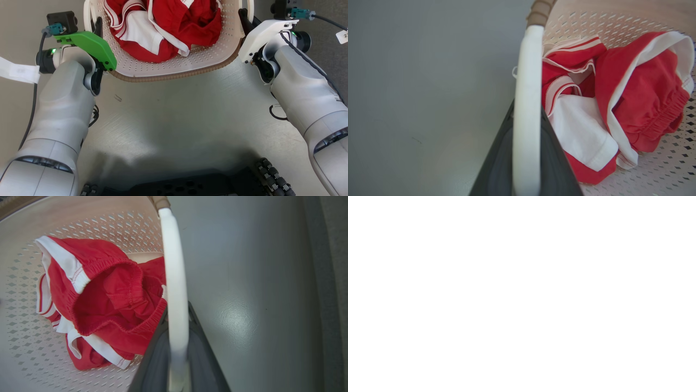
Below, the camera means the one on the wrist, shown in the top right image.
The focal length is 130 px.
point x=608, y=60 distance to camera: 0.16 meters
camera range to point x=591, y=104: 0.18 meters
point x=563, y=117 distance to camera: 0.18 meters
